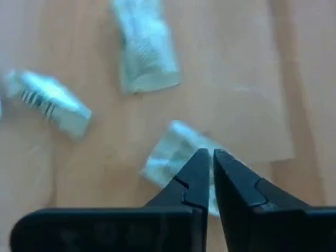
Say whether the arm needs to shift left or right to align with the sachet at x=169, y=161. Reply in plain English.
=> Going by the photo, left.
Is the sachet at x=169, y=161 beyond where the jaws end up after a 2 centimetres advance along their pointing direction?
=> no
